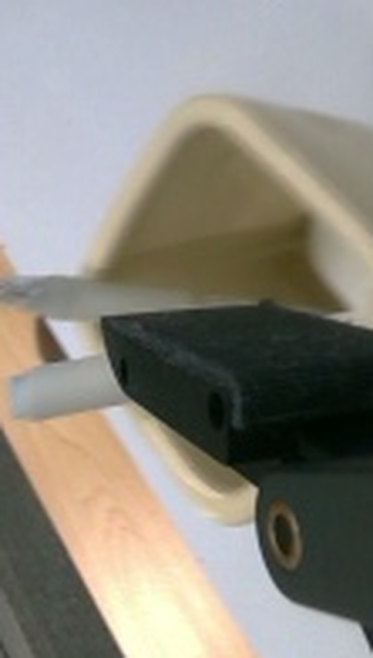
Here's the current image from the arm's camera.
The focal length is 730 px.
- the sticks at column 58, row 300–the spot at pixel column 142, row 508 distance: 8.6 inches
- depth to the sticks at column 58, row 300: 7.2 inches
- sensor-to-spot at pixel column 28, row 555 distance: 59.7 inches
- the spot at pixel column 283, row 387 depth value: 3.3 inches
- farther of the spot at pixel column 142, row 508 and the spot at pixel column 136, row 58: the spot at pixel column 142, row 508
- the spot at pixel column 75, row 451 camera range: 16.3 inches
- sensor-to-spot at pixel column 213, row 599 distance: 13.9 inches
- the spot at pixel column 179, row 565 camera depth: 14.4 inches
